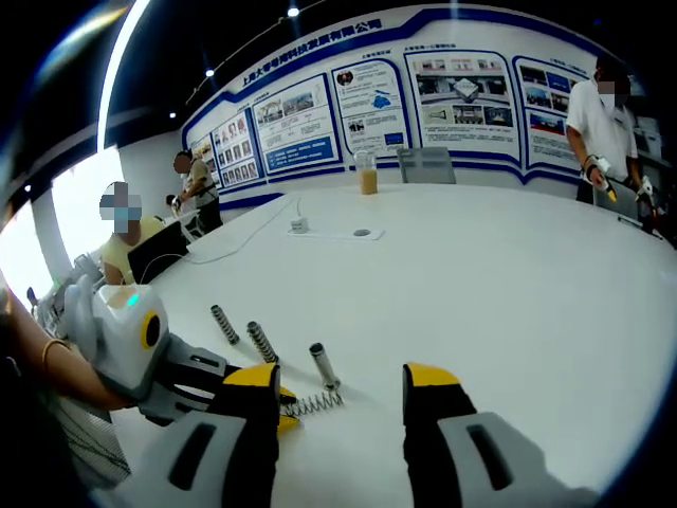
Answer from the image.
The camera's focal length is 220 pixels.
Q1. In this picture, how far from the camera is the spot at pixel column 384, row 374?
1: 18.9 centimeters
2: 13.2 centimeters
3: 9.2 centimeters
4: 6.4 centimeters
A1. 1: 18.9 centimeters

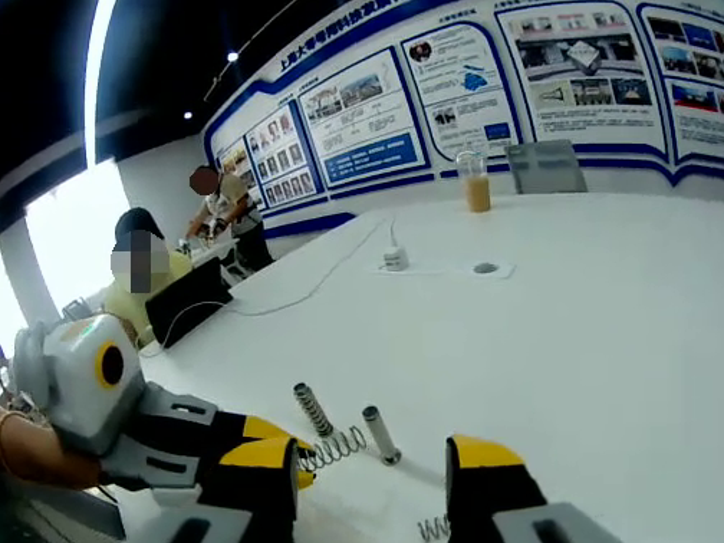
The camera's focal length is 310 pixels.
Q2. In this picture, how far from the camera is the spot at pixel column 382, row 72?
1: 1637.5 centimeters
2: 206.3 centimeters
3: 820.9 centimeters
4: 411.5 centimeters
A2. 2: 206.3 centimeters

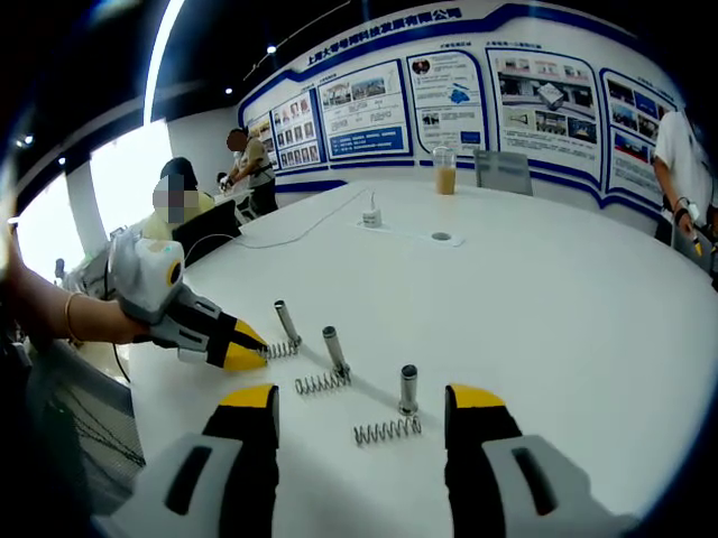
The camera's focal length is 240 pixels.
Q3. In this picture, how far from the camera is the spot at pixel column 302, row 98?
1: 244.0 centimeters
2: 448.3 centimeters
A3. 1: 244.0 centimeters

